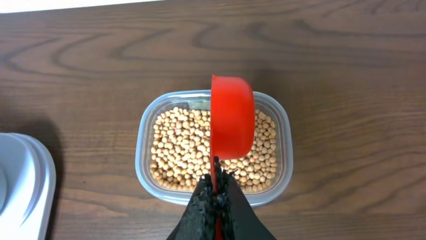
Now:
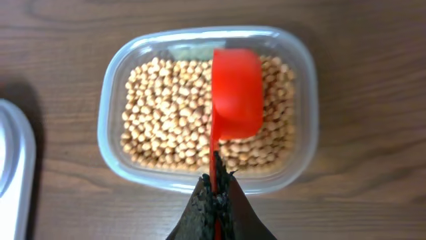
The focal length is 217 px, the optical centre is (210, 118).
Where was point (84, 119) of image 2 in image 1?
[103, 152]
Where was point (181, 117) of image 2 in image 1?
[198, 151]
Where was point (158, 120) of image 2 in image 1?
[179, 153]
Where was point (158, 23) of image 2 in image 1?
[169, 78]
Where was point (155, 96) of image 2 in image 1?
[176, 135]
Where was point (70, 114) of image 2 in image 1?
[89, 148]
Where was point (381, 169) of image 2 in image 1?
[337, 189]
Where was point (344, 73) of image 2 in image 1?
[307, 119]
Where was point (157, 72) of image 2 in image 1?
[176, 117]
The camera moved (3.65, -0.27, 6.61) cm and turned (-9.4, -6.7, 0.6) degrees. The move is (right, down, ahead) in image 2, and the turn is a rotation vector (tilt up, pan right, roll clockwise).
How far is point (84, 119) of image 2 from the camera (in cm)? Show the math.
Match in image 1: (103, 152)
Lens distortion: small
Corrected for the turn = (103, 152) rotated by (9.4, 6.7, -0.6) degrees = (134, 116)
Parallax in x = 134 - 84 = 50 px
Pixels from centre = 134 - 210 = -76 px
Depth = (focal length × move right - pixels from centre × move ahead) / parallax = (217 × 3.65 - (-76) × 6.61) / 50 = (792.05 - (-502.36)) / 50 = 1294.41 / 50 = 25.9 cm
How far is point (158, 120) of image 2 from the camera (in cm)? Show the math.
Match in image 1: (179, 153)
Lens distortion: small
Corrected for the turn = (179, 153) rotated by (9.4, 6.7, -0.6) degrees = (205, 117)
Parallax in x = 205 - 158 = 47 px
Pixels from centre = 205 - 210 = -5 px
Depth = (focal length × move right - pixels from centre × move ahead) / parallax = (217 × 3.65 - (-5) × 6.61) / 47 = (792.05 - (-33.05)) / 47 = 825.1 / 47 = 17.6 cm
